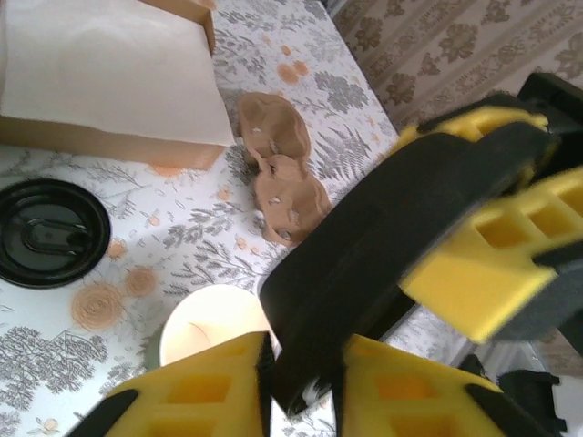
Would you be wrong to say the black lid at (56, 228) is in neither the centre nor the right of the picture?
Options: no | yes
no
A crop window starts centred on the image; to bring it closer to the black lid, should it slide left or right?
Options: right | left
left
